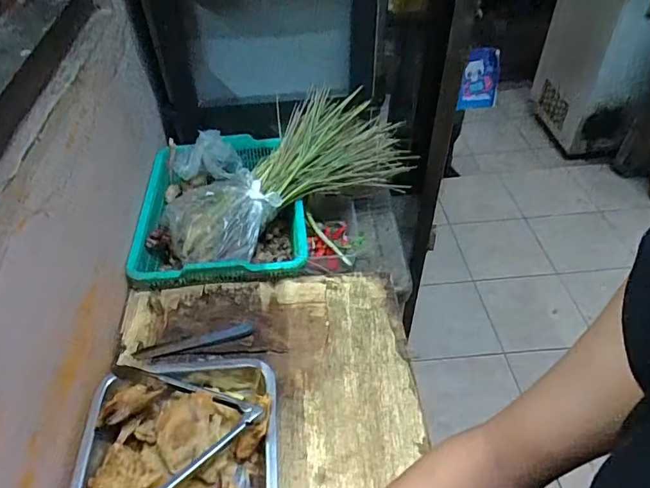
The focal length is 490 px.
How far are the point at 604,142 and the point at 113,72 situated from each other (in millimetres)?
2052

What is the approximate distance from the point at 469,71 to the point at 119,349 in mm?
1499

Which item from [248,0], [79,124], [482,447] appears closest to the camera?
[482,447]

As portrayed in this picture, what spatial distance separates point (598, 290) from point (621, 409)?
1571mm

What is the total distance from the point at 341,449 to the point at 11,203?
47.9 centimetres

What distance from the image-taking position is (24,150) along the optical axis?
1.738 ft

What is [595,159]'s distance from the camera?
221.3 cm

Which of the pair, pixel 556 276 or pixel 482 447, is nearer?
pixel 482 447

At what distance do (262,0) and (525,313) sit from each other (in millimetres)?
1254

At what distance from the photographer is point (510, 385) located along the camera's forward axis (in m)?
1.513

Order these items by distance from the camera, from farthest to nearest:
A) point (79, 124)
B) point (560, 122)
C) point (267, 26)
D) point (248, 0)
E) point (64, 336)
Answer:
point (560, 122), point (267, 26), point (248, 0), point (79, 124), point (64, 336)

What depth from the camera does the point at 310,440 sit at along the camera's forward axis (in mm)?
627

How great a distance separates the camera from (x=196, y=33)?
3.066 feet

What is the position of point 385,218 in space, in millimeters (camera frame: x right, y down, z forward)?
(124, -53, 1022)

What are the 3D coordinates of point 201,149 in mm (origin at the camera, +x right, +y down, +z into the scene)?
(-242, -184, 929)

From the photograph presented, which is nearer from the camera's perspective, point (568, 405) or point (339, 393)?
point (568, 405)

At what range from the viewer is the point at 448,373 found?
59.88 inches

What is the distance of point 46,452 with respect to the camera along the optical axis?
0.519 m

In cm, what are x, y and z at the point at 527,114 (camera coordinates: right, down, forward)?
(101.5, -65.2, 254.2)

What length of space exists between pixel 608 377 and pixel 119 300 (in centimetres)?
66.6

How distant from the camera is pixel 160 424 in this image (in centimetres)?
57.7

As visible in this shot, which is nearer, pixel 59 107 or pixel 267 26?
pixel 59 107

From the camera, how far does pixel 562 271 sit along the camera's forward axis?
1744mm
